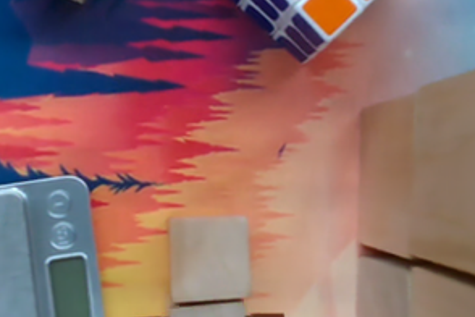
object width the small cube located at x=210, y=261 - 1.2 inches
depth at the small cube located at x=210, y=261 - 10.9 inches
